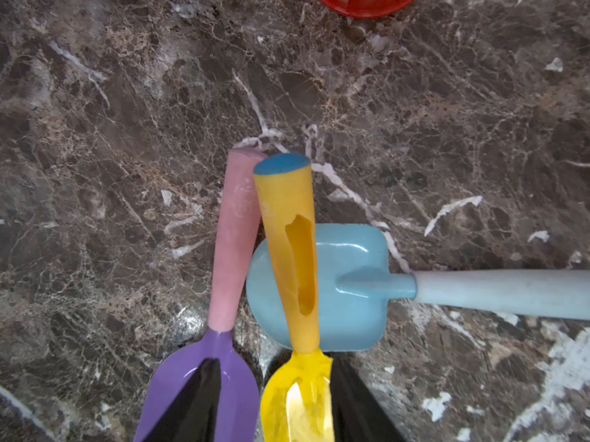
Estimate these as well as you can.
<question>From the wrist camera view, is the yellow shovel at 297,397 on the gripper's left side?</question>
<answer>no</answer>
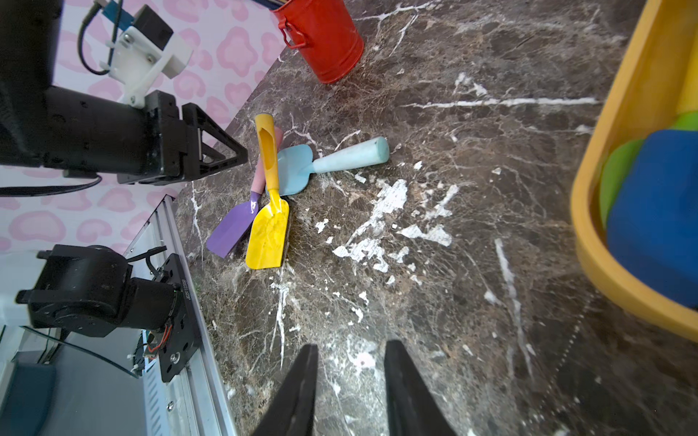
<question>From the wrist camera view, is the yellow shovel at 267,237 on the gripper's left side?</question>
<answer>yes</answer>
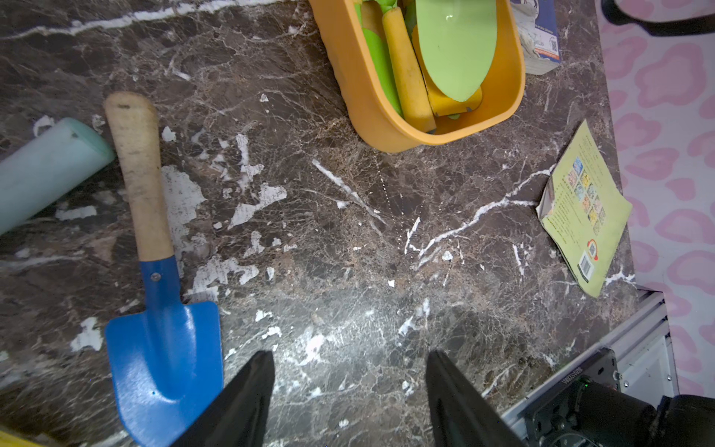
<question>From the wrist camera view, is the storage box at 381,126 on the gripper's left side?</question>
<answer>no</answer>
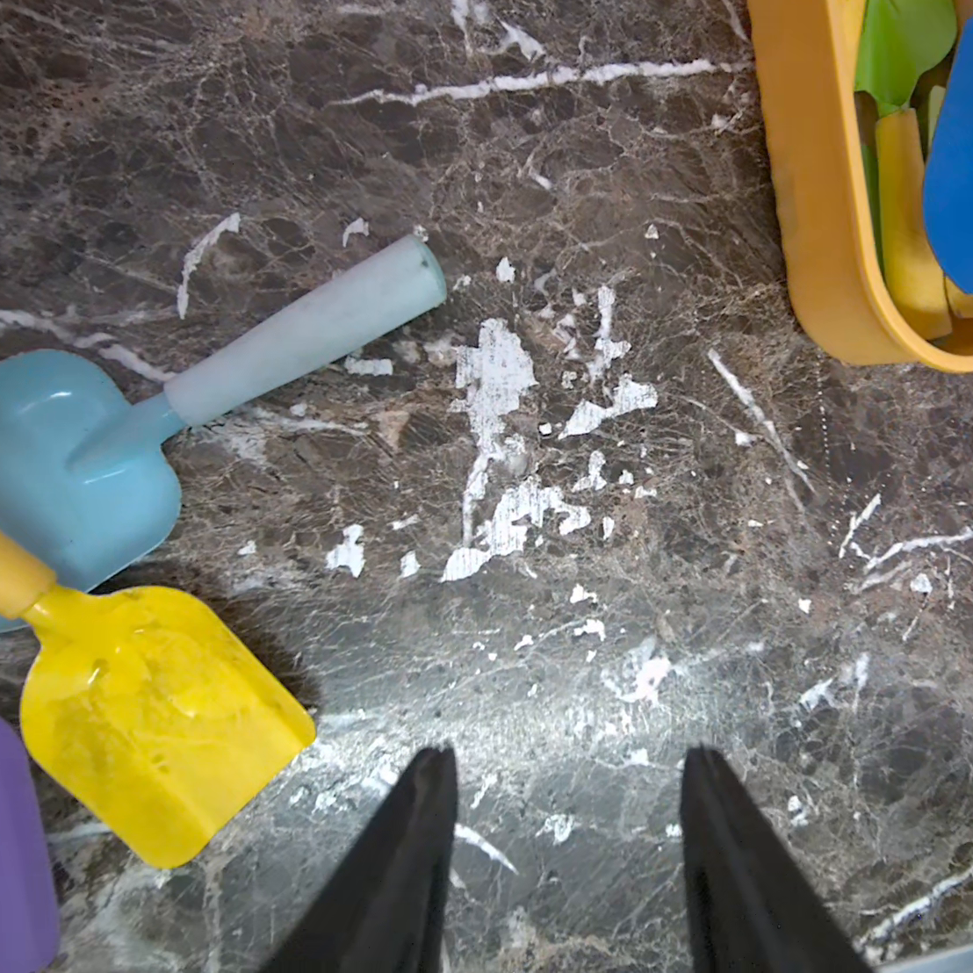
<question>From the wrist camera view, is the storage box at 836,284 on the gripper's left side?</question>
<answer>no</answer>
